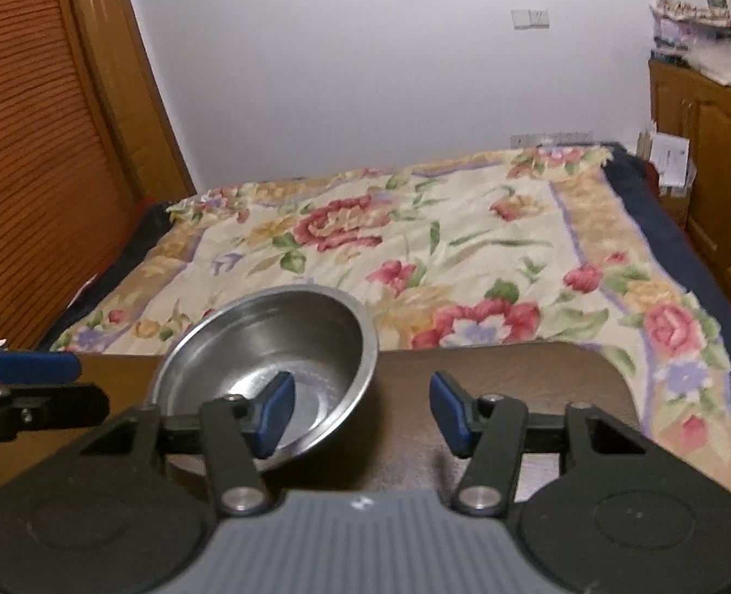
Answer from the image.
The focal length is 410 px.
How far from the camera would you say point (x=393, y=269) is in m? Number only.
0.79
Let me know whether point (x=203, y=306) is farther from the camera than 0.4 meters.
yes
From the camera, how far is point (x=563, y=195) in m? Number only.
0.86
Relative to the camera, is point (x=100, y=51) nearer than point (x=191, y=43)?
yes
Please report the distance between the lens and point (x=479, y=93). In m, please. Number only.
1.58
Estimate the camera's range to point (x=143, y=41). In m, please. Number only.
1.62
